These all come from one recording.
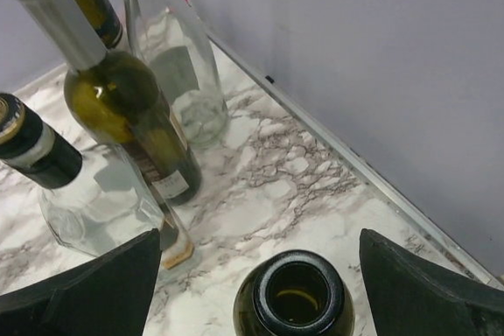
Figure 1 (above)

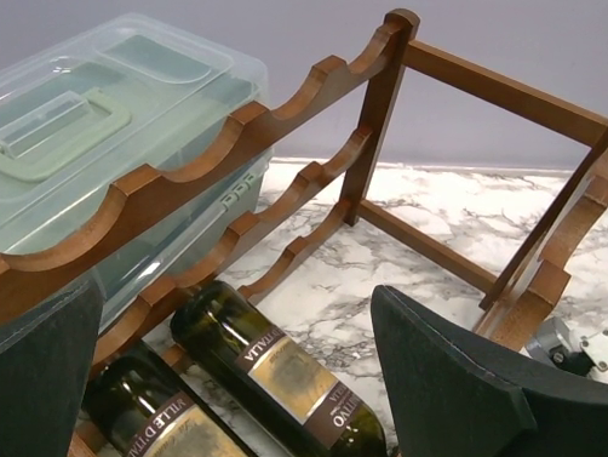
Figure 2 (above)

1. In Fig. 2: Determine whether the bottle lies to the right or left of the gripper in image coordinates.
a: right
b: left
b
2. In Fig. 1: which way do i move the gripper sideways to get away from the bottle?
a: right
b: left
a
